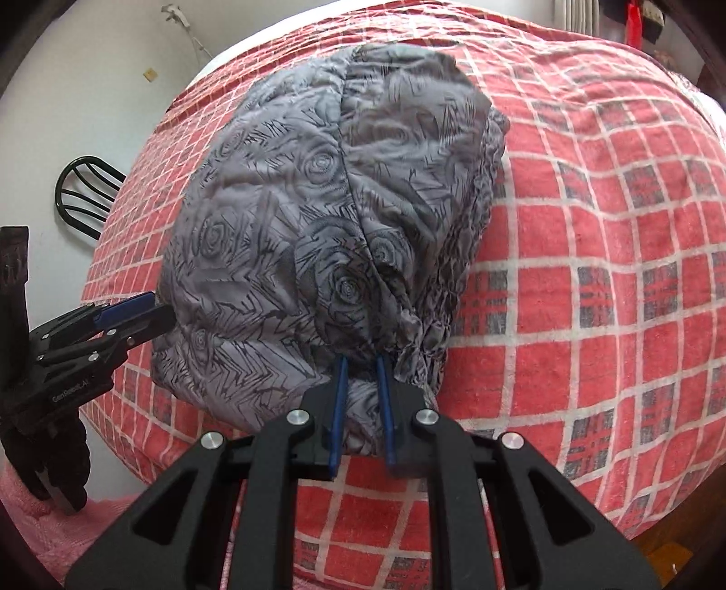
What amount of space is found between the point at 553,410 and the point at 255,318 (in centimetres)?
17.8

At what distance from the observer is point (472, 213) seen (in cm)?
13.2

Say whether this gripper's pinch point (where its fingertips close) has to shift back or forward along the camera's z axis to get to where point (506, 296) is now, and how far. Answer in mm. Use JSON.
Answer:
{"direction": "forward", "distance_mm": 34}

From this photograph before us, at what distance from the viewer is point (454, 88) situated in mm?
118

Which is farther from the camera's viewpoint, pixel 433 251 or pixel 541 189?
pixel 541 189

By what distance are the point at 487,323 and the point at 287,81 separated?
0.23 m

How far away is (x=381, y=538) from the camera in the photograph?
133mm

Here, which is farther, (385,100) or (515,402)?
(515,402)

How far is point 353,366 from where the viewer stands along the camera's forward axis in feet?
0.37

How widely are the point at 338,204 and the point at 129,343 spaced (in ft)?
0.48

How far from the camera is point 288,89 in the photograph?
0.503 feet

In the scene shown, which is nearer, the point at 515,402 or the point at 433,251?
the point at 433,251

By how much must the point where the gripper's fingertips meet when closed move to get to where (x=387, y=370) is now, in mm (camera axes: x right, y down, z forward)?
(8, -10, -29)

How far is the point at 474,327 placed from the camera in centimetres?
16.5

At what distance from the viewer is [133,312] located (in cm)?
16.2

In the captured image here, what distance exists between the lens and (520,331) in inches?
6.08

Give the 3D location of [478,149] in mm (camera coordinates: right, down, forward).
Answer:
(62, -80, 126)

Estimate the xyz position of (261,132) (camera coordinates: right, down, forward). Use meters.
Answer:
(-0.061, -0.099, 0.137)

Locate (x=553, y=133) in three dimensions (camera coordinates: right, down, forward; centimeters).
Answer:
(18.7, -16.3, 19.0)

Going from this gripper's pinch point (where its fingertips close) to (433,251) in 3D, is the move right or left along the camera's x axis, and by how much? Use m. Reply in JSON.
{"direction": "right", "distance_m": 0.028}

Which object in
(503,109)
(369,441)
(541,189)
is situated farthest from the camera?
(503,109)

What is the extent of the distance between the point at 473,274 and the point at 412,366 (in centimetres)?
9.4

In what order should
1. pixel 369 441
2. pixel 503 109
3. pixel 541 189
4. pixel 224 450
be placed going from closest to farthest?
pixel 224 450
pixel 369 441
pixel 541 189
pixel 503 109

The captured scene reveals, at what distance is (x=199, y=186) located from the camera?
0.15m

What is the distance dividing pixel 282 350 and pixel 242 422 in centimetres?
4.5

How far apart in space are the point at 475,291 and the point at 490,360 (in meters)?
0.05

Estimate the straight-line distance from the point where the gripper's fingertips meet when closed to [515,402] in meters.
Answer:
0.10
